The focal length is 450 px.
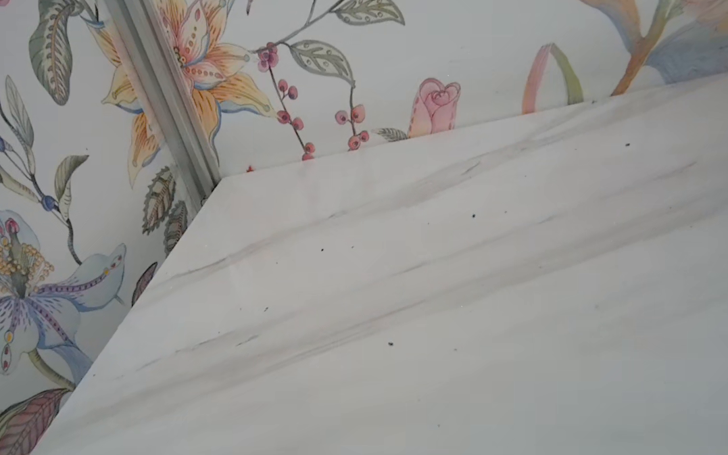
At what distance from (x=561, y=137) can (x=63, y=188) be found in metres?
0.417

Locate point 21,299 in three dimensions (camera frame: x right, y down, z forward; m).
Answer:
(-0.266, 0.051, 0.306)

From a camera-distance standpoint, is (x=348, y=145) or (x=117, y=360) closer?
(x=117, y=360)

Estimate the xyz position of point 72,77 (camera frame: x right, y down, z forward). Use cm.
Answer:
(-26.8, -13.0, 38.9)

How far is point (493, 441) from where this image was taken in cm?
20.3

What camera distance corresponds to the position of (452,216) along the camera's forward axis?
352 mm

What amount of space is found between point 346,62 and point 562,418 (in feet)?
1.273

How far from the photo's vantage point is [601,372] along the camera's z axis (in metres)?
0.224

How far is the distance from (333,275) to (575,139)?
22.0 cm

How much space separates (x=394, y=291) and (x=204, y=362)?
130 millimetres

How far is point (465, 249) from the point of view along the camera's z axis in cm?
31.8

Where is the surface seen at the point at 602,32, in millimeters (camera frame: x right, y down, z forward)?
(202, -156, 474)

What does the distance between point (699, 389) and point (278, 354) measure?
7.65 inches

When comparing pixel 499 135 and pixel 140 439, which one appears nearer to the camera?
pixel 140 439

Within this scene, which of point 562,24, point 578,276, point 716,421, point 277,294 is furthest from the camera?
point 562,24

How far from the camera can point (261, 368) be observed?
26.1 cm

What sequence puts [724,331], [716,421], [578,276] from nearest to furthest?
[716,421]
[724,331]
[578,276]

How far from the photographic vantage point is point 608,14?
0.467 metres

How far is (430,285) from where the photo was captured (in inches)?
11.61

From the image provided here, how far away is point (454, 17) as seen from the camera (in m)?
0.474

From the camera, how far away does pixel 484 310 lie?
0.268 meters

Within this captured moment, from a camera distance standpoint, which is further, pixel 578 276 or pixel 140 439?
pixel 578 276

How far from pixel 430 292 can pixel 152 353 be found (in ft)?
0.628
